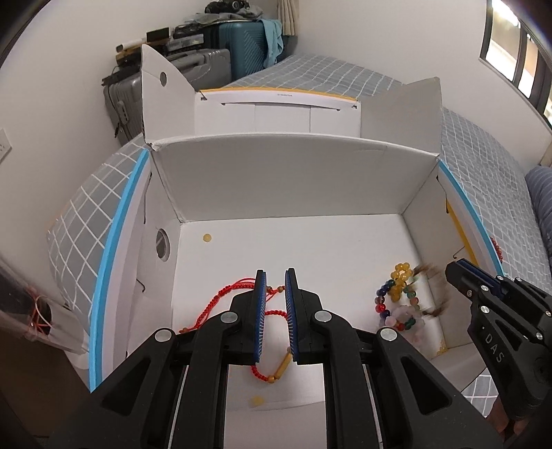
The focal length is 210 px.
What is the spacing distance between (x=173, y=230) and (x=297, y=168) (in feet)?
0.509

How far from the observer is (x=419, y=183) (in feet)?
0.778

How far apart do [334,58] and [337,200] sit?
1.046 meters

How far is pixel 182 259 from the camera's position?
22.7cm

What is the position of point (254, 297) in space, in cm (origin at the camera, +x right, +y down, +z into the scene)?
(-0.9, 3.2, 9.2)

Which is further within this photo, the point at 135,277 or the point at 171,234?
the point at 171,234

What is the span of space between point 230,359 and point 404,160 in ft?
0.821

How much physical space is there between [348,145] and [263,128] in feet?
0.774

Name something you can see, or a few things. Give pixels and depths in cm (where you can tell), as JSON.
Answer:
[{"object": "clear plastic bag", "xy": [31, 311]}, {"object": "open white cardboard box", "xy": [293, 173], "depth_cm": 21.3}, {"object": "pale pink bead bracelet", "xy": [397, 297]}, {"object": "window", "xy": [518, 52]}]

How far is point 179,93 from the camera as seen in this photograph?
0.238 metres

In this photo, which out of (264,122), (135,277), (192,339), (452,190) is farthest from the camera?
(264,122)

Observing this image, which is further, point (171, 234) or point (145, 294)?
point (171, 234)

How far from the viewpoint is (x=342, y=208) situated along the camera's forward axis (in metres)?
0.269

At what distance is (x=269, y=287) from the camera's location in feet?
0.704

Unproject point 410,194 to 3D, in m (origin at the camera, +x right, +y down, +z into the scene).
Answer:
(0.194, -0.046, 0.256)

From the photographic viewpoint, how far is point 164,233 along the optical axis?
0.667 ft

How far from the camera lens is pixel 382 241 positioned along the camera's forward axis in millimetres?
263

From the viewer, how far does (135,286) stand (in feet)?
0.429
